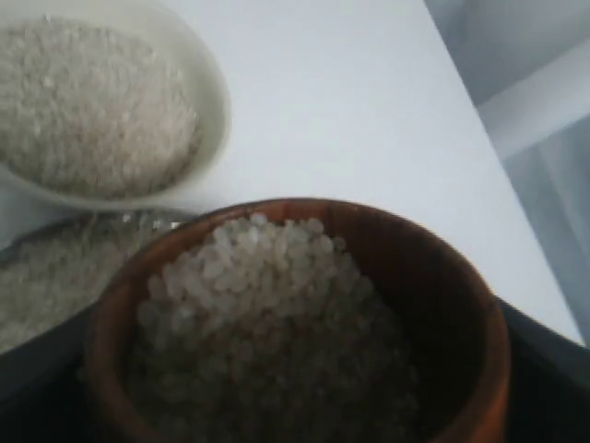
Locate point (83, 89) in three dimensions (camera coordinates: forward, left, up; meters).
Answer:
(0.214, 0.098, 0.053)

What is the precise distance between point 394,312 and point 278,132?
0.23 m

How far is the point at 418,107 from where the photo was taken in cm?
42.3

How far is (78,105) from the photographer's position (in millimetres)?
210

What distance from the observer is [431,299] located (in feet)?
0.34

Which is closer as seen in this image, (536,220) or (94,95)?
(94,95)

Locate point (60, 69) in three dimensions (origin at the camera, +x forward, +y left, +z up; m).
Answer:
(0.211, 0.107, 0.061)

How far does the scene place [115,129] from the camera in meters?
0.22

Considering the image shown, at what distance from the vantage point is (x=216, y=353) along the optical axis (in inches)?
3.67

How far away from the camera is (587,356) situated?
0.245 ft

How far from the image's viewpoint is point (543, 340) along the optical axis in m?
0.08

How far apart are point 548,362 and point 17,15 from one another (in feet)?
0.80

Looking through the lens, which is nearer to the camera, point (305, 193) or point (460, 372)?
point (460, 372)

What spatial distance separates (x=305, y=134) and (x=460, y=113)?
0.662ft

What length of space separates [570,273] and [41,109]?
0.59m

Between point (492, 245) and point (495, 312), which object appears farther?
point (492, 245)

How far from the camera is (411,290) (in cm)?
10.9
